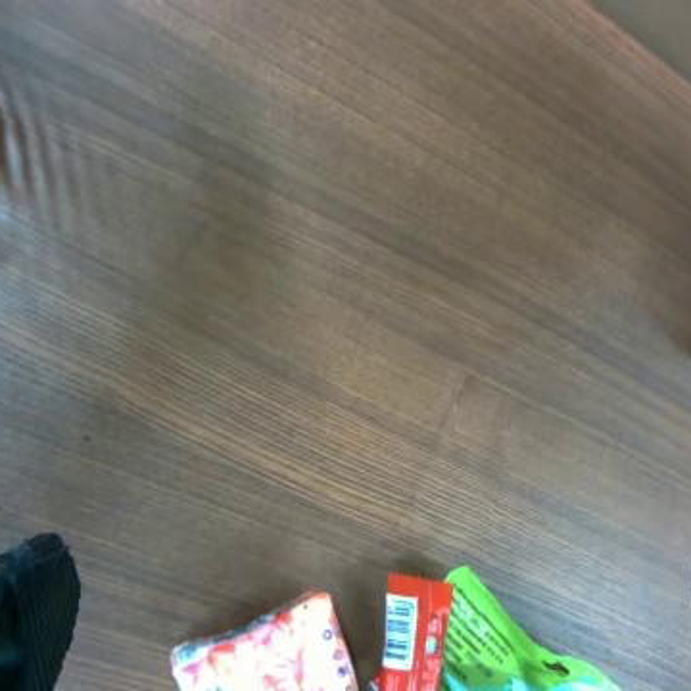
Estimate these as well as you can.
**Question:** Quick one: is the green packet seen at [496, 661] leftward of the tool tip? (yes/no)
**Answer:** no

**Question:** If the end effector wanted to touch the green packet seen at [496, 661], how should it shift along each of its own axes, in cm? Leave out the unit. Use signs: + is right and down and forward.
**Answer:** [5.6, 21.5, 14.6]

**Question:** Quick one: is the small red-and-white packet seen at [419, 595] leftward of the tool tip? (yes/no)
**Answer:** no

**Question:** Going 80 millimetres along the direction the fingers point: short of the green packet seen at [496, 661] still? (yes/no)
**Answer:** yes

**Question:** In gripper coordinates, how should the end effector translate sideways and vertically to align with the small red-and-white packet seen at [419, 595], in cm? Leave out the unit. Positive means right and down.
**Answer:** [1.6, 17.5]

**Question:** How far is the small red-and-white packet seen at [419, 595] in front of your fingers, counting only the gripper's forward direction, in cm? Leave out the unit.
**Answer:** 15.3

